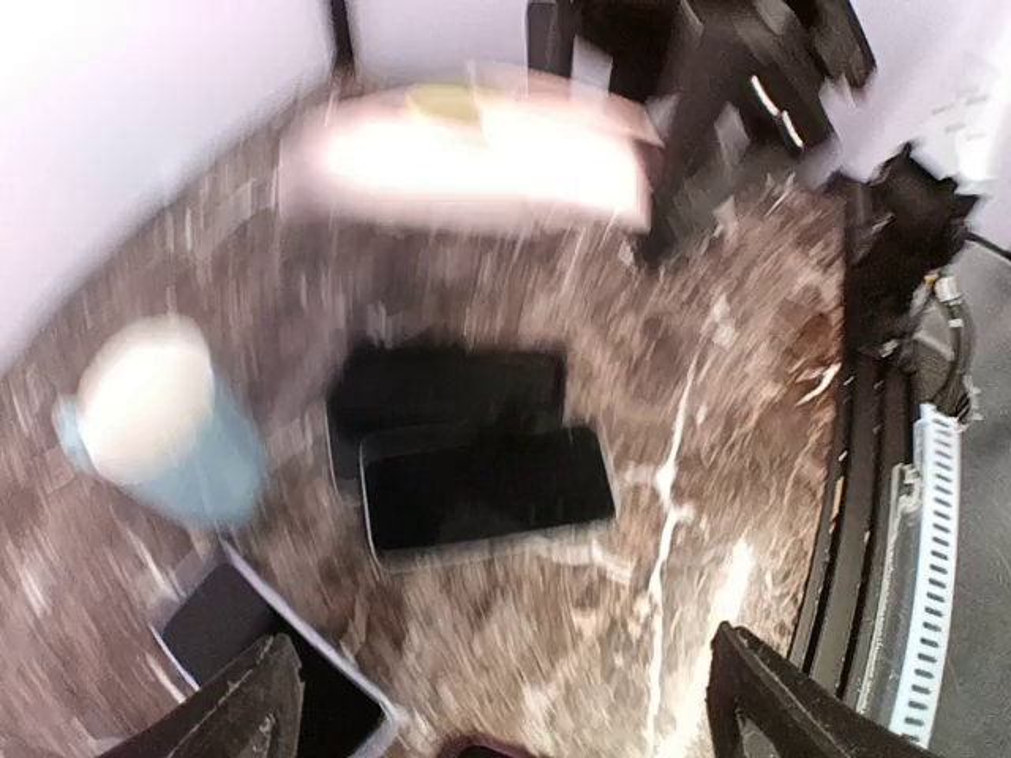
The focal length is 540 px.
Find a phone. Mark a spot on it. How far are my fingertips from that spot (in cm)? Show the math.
Where the fingertips would meet: pixel (505, 668), depth ≈ 9.2 cm
Phone: pixel (439, 485), depth ≈ 31.1 cm
Ahead = object depth - fingertip depth = 31.1 - 9.2 = 21.9 cm
Right of the fingertips ≈ -3.3 cm
Down from the fingertips ≈ 0.7 cm
Straight-line distance = √(ahead² + right² + down²) = √(21.9² + (-3.3)² + 0.7²) = 22.2 cm
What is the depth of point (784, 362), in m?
0.38
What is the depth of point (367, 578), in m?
0.29
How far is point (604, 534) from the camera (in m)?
0.31
